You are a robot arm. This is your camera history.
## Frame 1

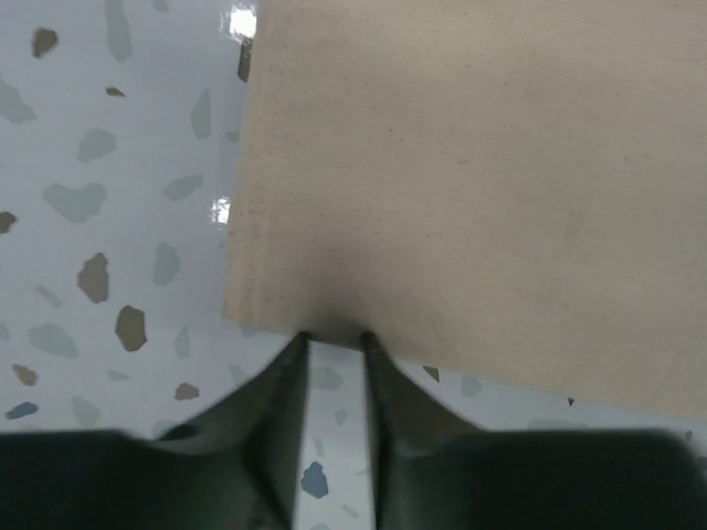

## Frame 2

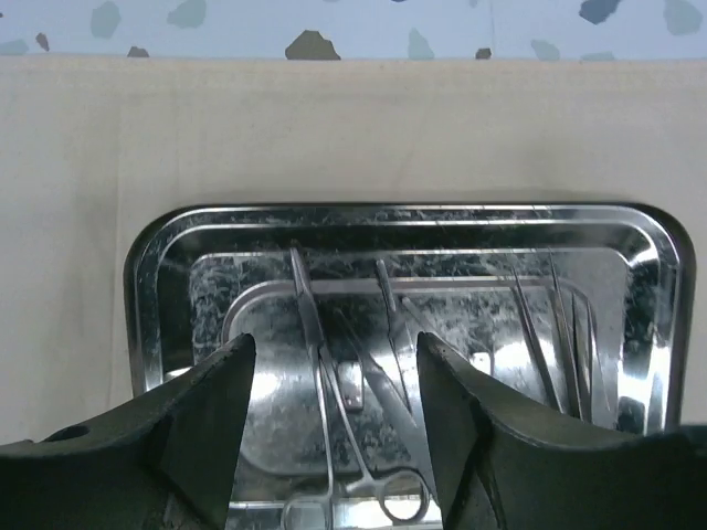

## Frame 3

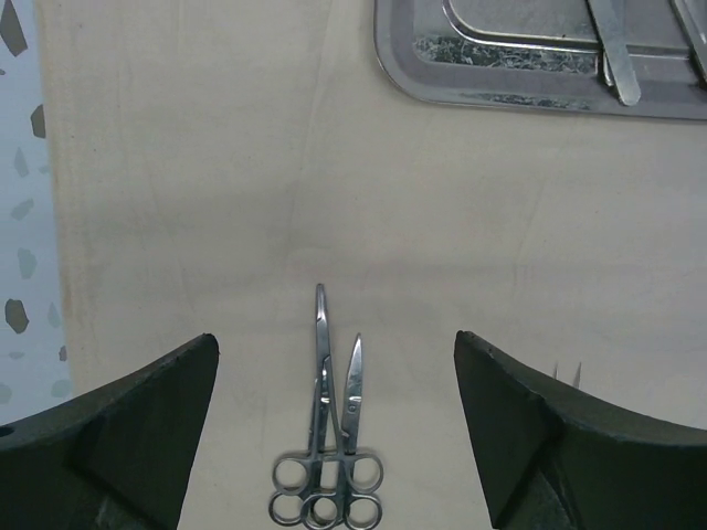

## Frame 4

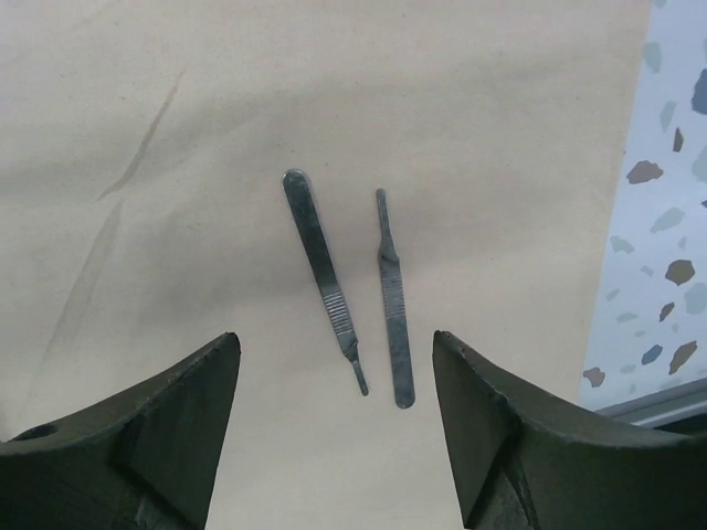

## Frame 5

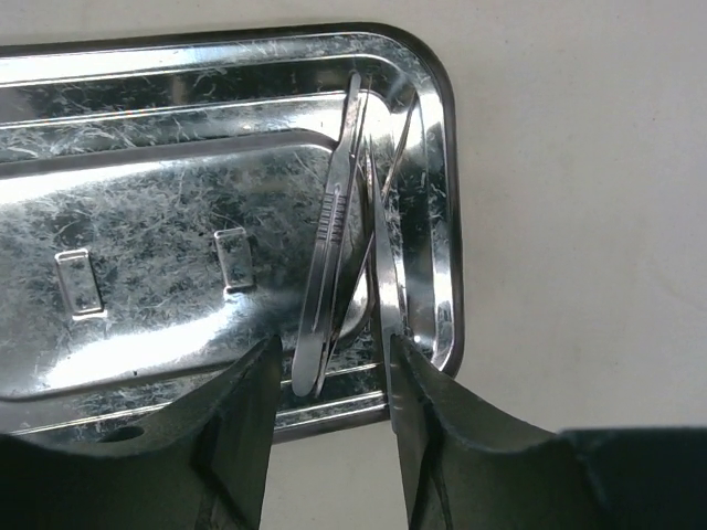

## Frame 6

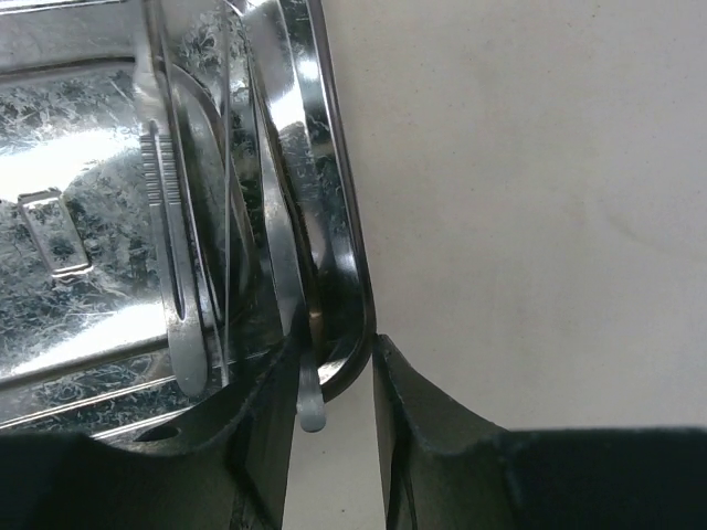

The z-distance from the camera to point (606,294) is 19.3 cm.
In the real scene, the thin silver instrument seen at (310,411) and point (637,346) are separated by 16.3 cm, point to point.
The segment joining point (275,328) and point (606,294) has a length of 14.6 cm.
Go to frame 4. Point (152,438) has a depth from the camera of 8.4 cm.
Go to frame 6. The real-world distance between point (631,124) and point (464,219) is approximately 7.9 cm.
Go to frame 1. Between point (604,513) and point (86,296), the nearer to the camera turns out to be point (604,513).
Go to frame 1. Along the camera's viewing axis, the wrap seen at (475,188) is 14.0 cm out.
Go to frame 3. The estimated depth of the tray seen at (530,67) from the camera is 23.2 cm.
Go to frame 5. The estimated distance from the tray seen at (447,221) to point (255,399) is 11.3 cm.
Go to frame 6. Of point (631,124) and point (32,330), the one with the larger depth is point (631,124).
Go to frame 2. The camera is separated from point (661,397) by 20.1 cm.
